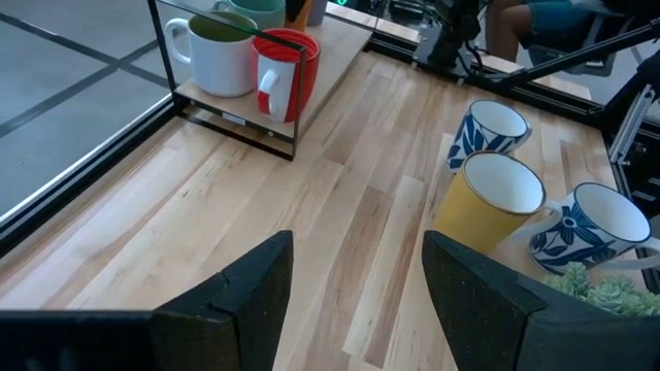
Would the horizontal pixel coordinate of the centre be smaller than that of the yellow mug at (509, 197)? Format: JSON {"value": "yes"}
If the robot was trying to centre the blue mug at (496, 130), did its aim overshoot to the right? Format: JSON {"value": "no"}
